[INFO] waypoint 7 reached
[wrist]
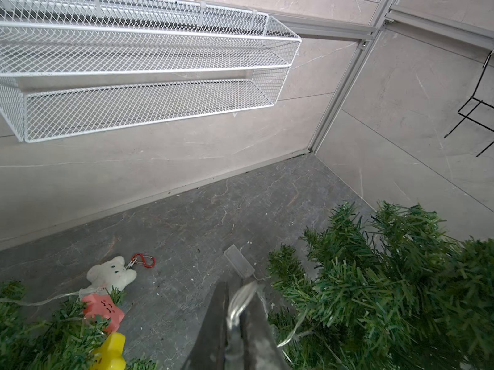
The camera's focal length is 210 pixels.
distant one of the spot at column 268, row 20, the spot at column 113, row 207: the spot at column 113, row 207
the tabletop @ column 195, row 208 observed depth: 582mm
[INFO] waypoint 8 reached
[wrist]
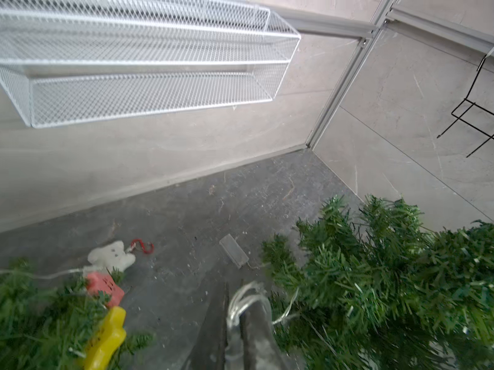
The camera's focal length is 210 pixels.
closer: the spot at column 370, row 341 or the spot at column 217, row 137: the spot at column 370, row 341
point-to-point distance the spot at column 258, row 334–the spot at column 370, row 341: 239mm
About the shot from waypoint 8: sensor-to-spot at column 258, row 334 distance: 69mm
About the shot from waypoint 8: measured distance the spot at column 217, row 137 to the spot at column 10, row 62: 451mm
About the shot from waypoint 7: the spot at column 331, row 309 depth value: 231mm
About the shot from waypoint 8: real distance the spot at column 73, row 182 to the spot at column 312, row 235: 539mm
